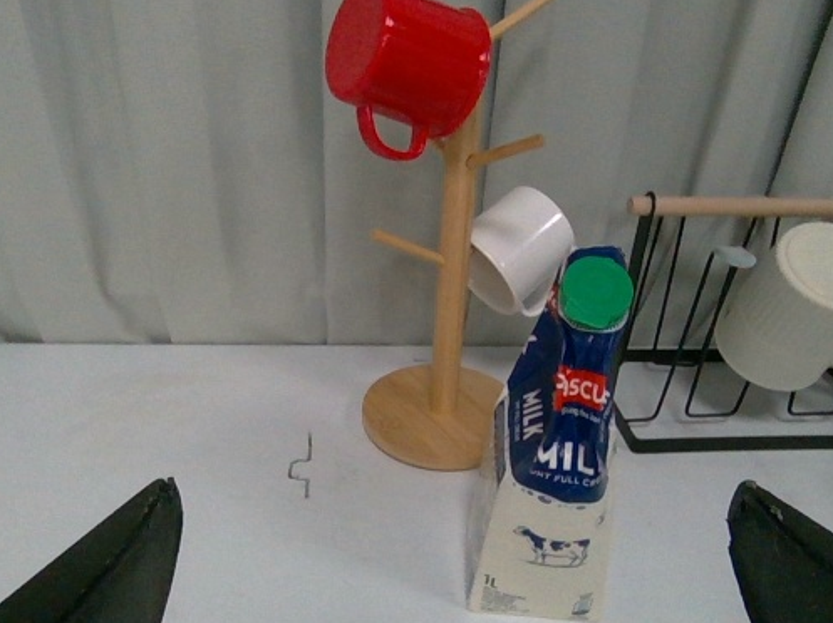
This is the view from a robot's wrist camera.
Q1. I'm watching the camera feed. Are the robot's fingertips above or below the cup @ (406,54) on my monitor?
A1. below

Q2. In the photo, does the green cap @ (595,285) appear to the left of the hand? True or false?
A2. false

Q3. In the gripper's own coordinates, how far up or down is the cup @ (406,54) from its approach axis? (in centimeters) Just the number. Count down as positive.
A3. -3

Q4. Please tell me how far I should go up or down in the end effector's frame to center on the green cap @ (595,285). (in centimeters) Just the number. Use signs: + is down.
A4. 5

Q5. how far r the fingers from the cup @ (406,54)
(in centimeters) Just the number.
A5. 29

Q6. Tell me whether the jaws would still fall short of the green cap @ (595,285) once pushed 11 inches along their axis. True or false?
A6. false

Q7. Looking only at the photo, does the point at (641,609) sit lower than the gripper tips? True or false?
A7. true

